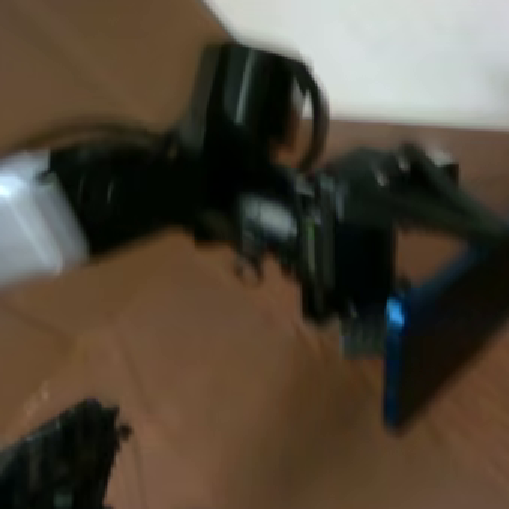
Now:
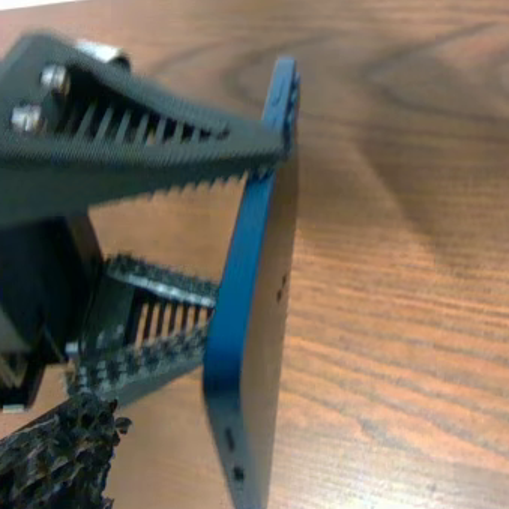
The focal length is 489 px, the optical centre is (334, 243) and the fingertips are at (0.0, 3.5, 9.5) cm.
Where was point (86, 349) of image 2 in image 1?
[360, 318]
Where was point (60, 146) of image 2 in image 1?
[392, 196]
